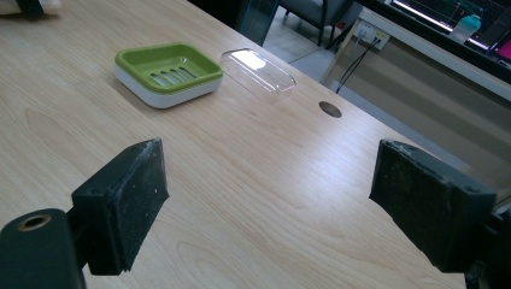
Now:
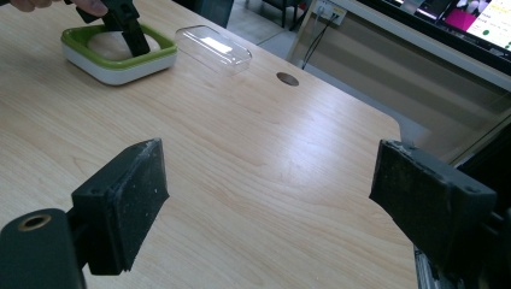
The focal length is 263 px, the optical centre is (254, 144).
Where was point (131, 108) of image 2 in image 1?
[174, 135]
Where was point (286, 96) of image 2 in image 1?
[328, 129]
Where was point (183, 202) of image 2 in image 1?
[221, 248]
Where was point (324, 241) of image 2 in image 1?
out of view
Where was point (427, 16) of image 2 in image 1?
[478, 46]
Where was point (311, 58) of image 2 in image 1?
[347, 80]
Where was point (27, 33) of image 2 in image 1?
[85, 50]
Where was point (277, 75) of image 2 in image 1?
[320, 104]
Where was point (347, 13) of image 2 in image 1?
[390, 38]
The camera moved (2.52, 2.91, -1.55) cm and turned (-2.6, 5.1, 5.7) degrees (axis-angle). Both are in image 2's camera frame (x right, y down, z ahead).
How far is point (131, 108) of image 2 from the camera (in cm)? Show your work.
In image 1: (174, 135)
Lens distortion: small
With the camera's turn undone = (174, 135) rotated by (2.6, -5.1, -5.7) degrees = (146, 132)
Disparity in y = 132 − 108 = 24 px
Pixels from centre = 132 − 144 = -12 px
Depth = (focal length × move down − pixels from centre × move ahead) / disparity = (263 × 2.91 − (-12) × (-1.55)) / 24 = (765.33 − 18.6) / 24 = 746.73 / 24 = 31.1 cm
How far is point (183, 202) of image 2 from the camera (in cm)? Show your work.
In image 1: (221, 248)
Lens distortion: small
With the camera's turn undone = (221, 248) rotated by (2.6, -5.1, -5.7) degrees = (208, 240)
Disparity in y = 240 − 202 = 38 px
Pixels from centre = 240 − 144 = 96 px
Depth = (focal length × move down − pixels from centre × move ahead) / disparity = (263 × 2.91 − 96 × (-1.55)) / 38 = (765.33 − (-148.8)) / 38 = 914.13 / 38 = 24.1 cm
